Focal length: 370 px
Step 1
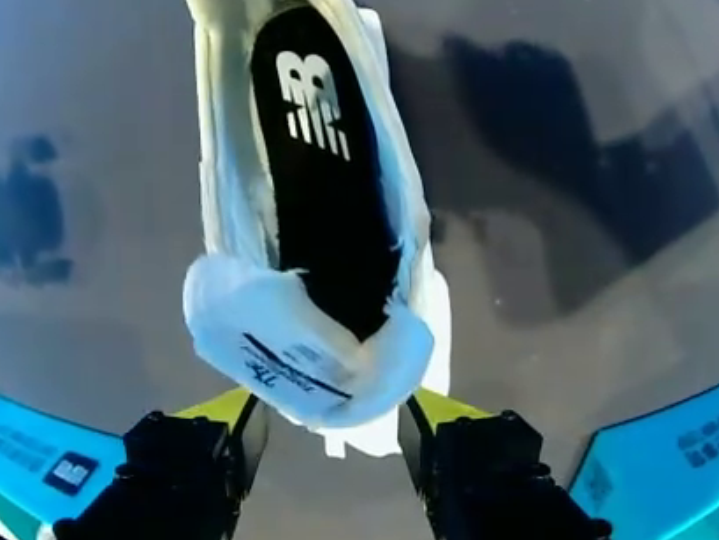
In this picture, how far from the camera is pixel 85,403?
11.9 in
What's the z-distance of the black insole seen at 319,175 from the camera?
7.2 in
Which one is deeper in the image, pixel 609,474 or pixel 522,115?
pixel 609,474
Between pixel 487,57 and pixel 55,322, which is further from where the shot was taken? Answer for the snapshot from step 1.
pixel 55,322
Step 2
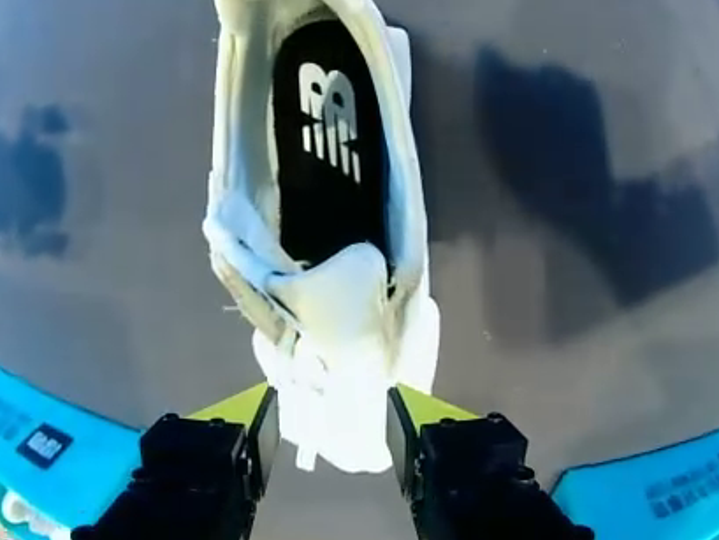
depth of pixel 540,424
10.5 in
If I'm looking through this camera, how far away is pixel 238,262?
5.2 in
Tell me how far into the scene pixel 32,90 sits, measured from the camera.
8.0 in
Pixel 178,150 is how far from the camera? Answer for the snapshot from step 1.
8.5 in
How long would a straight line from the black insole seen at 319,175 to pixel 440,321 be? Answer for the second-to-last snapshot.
5.0 in
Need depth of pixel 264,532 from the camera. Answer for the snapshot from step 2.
13.6 in
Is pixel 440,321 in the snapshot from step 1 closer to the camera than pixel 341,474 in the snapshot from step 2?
yes
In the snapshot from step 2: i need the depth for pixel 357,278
5.5 in
